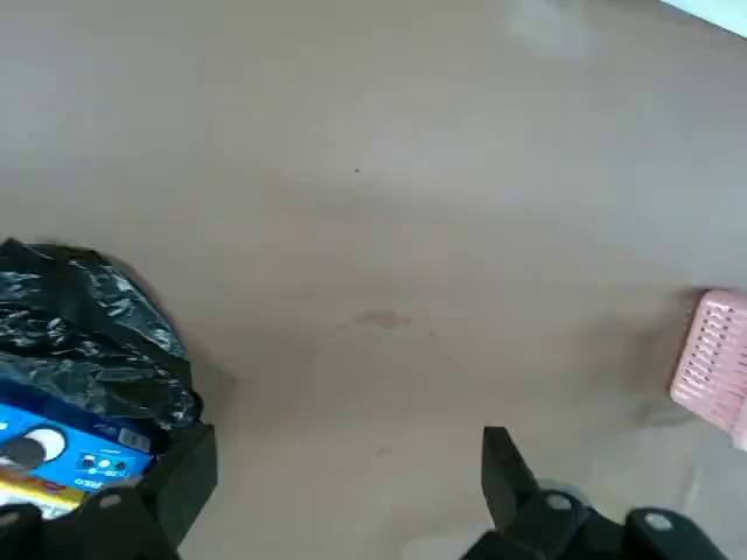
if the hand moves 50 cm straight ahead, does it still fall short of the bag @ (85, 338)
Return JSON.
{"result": false}
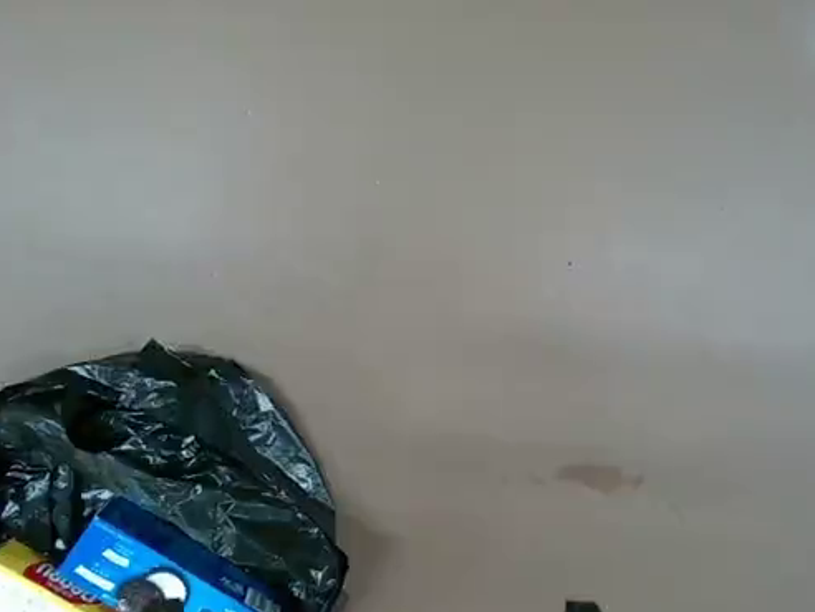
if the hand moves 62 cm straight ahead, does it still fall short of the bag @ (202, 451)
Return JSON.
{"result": false}
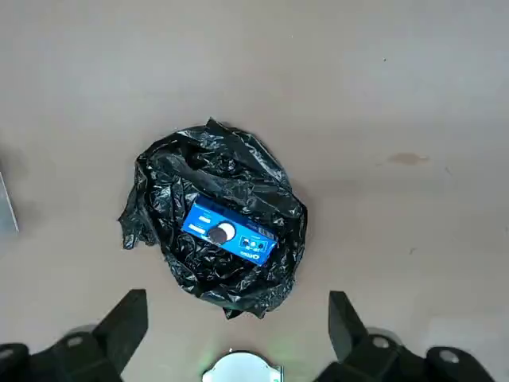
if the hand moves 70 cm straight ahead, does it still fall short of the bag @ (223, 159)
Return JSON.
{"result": false}
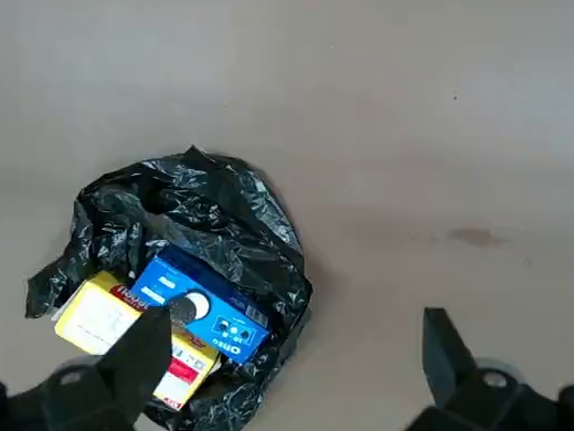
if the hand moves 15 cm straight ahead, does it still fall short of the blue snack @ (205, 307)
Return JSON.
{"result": true}
